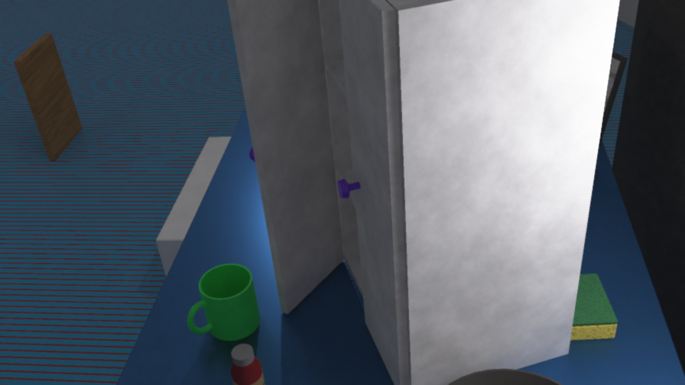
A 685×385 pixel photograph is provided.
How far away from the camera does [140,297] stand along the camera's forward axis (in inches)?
97.95

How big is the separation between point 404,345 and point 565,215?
0.901 ft

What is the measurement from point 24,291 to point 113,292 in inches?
13.20

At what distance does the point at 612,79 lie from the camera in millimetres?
1421

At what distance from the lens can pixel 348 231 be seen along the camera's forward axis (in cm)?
126.2

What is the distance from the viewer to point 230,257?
1335 millimetres

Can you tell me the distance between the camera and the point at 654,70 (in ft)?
5.393

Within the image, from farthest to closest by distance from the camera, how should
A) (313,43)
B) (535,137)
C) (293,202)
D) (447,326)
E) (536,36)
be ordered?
(293,202)
(313,43)
(447,326)
(535,137)
(536,36)

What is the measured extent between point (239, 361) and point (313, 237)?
0.279 meters

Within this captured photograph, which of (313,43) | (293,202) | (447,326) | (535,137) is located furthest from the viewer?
(293,202)

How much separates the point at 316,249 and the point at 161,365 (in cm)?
30.9

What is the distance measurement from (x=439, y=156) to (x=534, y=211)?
0.172 m

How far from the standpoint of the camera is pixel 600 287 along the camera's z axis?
3.751 ft

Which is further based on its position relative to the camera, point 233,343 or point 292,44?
point 233,343

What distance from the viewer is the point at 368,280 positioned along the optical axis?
3.493 ft

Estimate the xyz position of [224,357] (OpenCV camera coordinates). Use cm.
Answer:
(-18.6, 26.0, 113.2)

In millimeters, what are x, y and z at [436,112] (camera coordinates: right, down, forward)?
(103, -87, 782)

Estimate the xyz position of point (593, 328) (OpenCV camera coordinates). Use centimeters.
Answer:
(37.9, 20.5, 108.8)

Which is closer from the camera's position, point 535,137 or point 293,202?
point 535,137

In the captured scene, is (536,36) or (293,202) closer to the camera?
(536,36)

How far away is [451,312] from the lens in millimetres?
959

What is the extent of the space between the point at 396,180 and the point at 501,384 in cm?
37.6

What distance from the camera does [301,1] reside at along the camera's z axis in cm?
99.8
